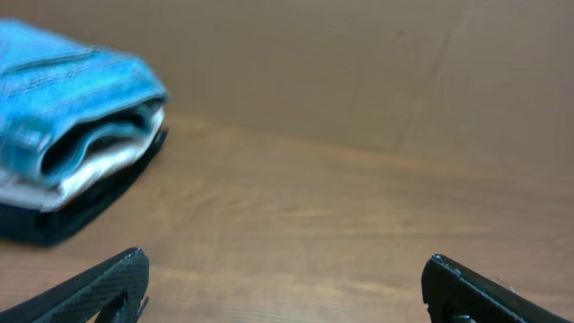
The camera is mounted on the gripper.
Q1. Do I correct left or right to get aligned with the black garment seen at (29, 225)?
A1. Left

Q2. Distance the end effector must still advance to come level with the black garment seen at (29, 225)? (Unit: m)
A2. 0.137 m

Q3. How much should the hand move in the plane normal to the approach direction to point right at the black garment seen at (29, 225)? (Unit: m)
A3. Left by 0.234 m / down by 0.094 m

